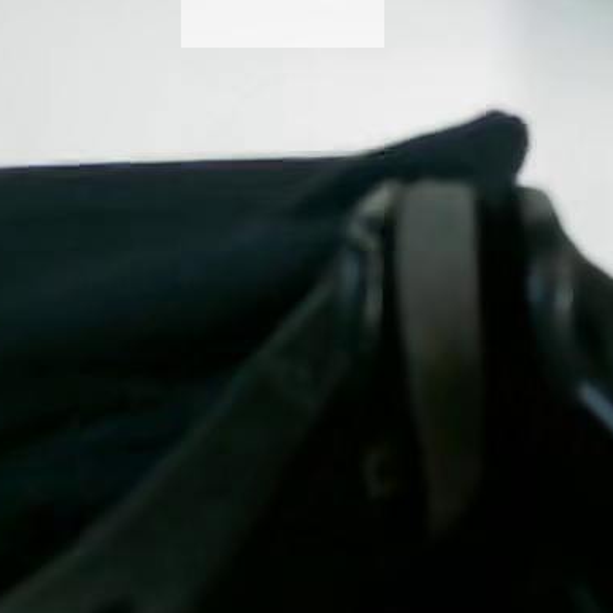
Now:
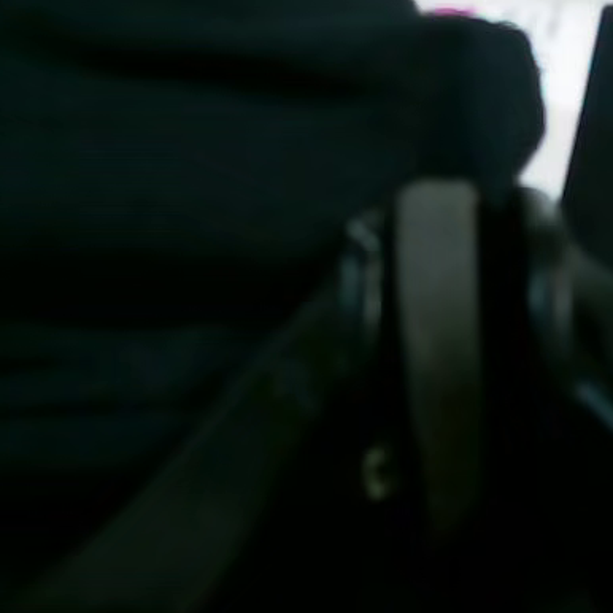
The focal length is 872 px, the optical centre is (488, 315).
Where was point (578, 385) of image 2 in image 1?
on the gripper
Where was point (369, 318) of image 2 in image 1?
on the gripper
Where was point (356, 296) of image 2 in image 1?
on the gripper
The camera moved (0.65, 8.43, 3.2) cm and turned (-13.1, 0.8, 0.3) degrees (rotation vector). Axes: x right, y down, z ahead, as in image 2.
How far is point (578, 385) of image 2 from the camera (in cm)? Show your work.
Match in image 1: it moves with the camera, so can't triangulate
Depth by eye ≈ 8.6 cm
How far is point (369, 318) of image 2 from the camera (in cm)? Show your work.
Match in image 1: it moves with the camera, so can't triangulate
Depth by eye ≈ 9.5 cm
